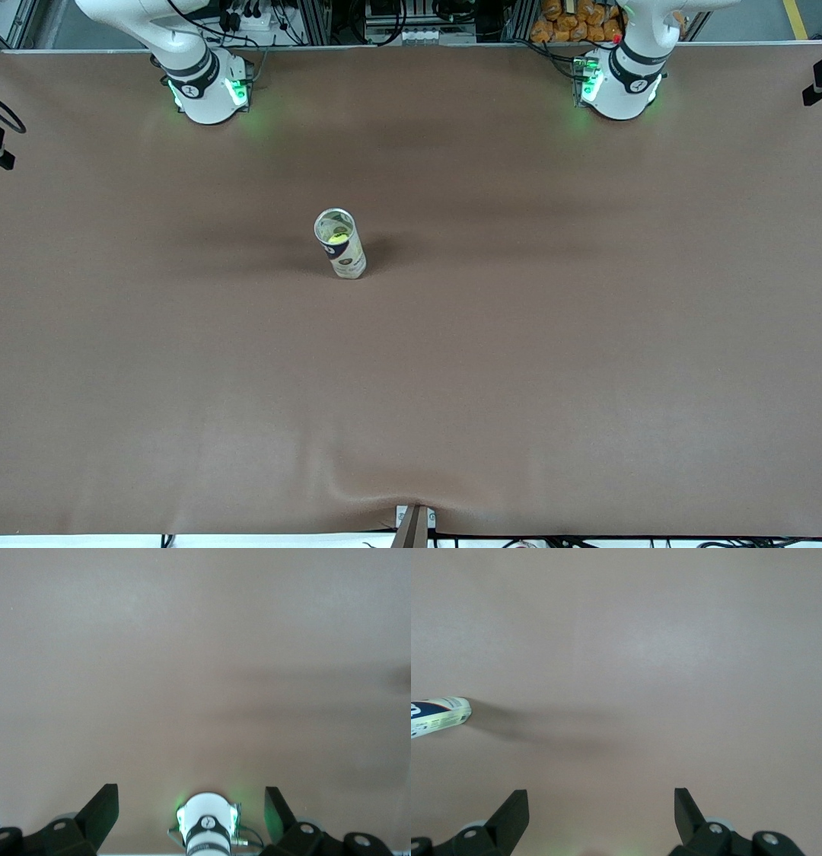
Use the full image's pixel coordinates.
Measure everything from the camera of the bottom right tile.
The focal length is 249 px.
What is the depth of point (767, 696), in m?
0.615
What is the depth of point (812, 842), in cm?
65.8
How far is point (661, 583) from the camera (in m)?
0.593
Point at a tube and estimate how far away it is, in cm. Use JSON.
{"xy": [440, 716], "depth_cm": 53.5}
